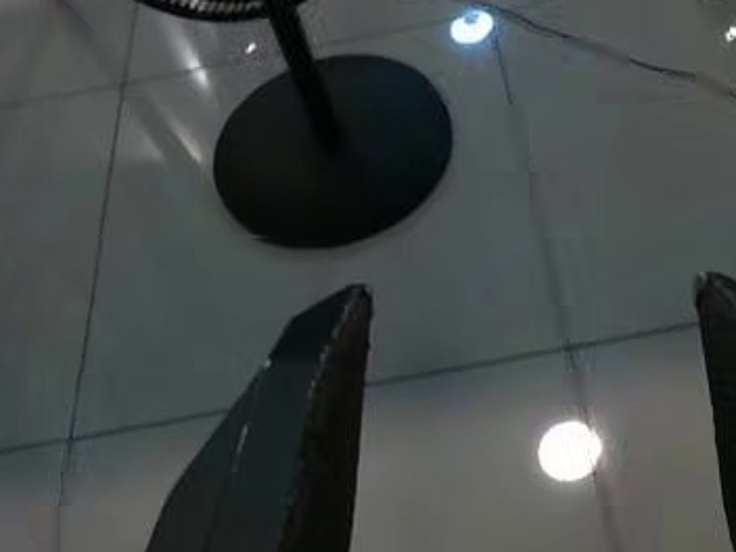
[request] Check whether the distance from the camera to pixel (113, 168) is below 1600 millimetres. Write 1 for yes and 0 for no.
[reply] 1
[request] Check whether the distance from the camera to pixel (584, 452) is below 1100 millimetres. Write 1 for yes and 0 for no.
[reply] 1
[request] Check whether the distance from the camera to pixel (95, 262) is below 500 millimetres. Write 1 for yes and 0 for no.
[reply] 0
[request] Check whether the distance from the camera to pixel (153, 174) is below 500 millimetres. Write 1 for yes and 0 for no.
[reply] 0
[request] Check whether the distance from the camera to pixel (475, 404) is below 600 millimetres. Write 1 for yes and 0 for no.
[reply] 0
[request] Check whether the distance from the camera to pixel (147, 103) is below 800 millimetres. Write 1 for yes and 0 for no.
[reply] 0
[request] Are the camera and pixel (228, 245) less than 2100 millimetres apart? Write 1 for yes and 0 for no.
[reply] 1
